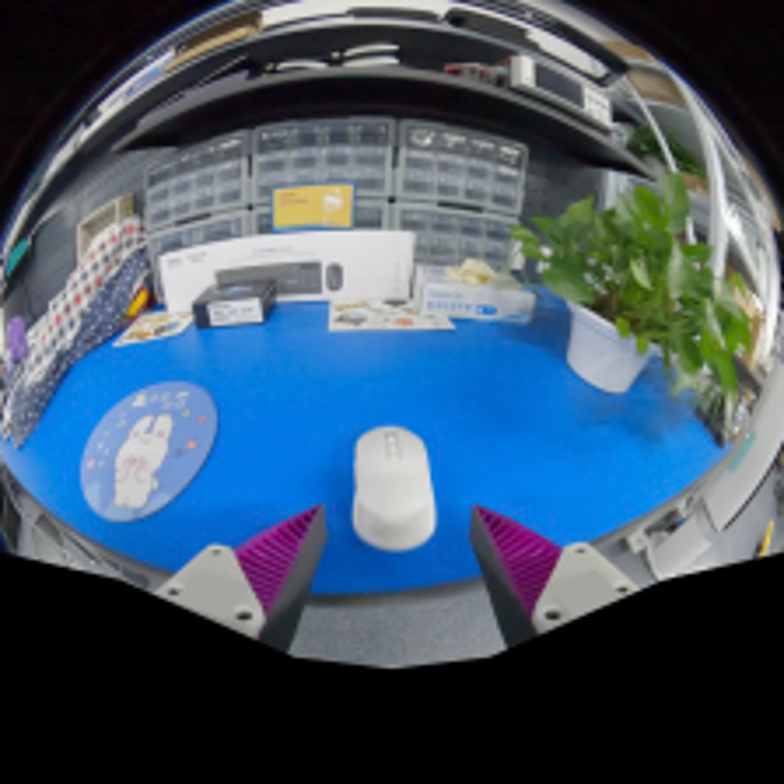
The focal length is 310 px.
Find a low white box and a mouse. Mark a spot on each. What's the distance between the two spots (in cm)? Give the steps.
Low white box: pixel (267, 281), depth ≈ 51.0 cm
Mouse: pixel (393, 484), depth ≈ 21.8 cm
Offset across the image ≈ 35.7 cm
Depth offset = 51.0 - 21.8 = 29.2 cm
Distance = √(offset across the image² + depth offset²) = √(35.7² + 29.2²) = 46.1 cm
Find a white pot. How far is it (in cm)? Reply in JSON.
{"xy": [607, 348], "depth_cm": 34.3}
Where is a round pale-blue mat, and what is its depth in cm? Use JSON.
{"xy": [148, 446], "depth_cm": 24.6}
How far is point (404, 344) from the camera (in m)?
0.446
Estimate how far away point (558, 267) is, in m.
0.333
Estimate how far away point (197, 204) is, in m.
0.451
